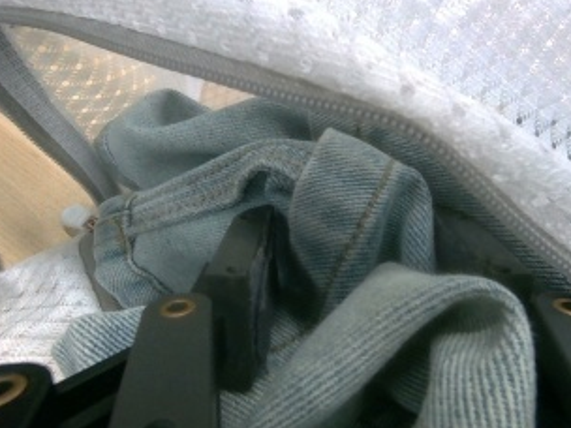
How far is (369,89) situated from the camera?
0.072 meters

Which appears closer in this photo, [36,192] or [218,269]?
[218,269]

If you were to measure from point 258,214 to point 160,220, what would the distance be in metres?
0.031

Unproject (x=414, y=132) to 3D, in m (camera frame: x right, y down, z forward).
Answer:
(0.024, -0.015, 0.075)

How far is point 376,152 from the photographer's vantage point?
0.279ft

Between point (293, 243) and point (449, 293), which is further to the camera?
point (293, 243)

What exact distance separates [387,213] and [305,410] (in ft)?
0.139

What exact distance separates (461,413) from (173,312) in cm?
4.6

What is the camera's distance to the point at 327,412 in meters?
0.060

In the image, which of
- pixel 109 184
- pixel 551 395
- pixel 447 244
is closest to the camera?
pixel 551 395

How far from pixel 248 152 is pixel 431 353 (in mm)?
57

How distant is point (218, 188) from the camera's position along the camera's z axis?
0.098 meters

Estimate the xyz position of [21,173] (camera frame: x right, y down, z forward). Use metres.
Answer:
(-0.114, -0.018, 0.184)

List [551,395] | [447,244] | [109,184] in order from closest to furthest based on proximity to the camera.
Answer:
[551,395]
[447,244]
[109,184]

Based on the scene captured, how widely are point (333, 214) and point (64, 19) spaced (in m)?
0.063

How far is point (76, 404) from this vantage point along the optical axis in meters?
0.062

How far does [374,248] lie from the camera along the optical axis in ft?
0.281

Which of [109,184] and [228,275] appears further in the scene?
[109,184]

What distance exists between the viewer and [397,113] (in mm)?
73

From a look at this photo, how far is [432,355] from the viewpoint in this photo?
0.061 m

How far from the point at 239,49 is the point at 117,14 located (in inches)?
0.94

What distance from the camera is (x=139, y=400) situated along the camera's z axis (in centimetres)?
5.2

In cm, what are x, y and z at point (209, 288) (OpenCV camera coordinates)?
(-1.3, 1.3, 7.4)
